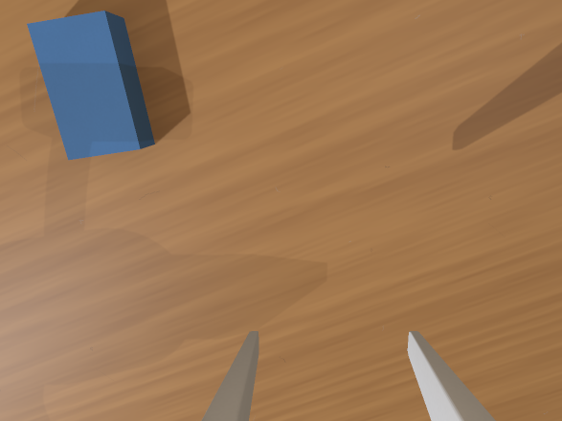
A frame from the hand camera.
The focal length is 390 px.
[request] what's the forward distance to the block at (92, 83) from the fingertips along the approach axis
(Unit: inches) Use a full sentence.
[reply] Along where the gripper points, the separation between its tips and the block at (92, 83) is 1.9 in.
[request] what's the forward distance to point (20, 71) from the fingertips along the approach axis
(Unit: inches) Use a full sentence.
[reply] Along where the gripper points, the separation between its tips and point (20, 71) is 2.6 in.
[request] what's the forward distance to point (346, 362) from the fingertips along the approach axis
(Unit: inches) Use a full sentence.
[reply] Along where the gripper points, the separation between its tips and point (346, 362) is 2.5 in.
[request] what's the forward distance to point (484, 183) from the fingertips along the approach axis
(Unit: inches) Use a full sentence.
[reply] Along where the gripper points, the separation between its tips and point (484, 183) is 2.4 in.
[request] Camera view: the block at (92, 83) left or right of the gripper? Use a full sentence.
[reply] Relative to the gripper, the block at (92, 83) is on the left.
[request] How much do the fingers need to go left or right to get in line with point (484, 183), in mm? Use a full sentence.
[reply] The left-right offset of point (484, 183) with respect to the end effector is 73 mm to the right.
